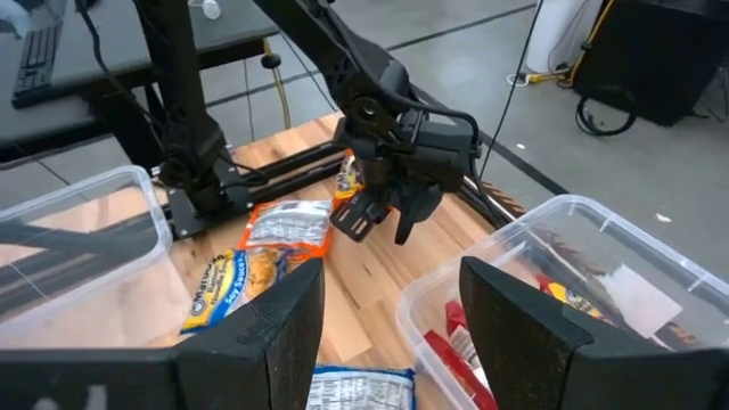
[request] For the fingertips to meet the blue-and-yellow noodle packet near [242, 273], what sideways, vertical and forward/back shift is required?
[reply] left by 16.3 centimeters, down by 18.9 centimeters, forward by 31.4 centimeters
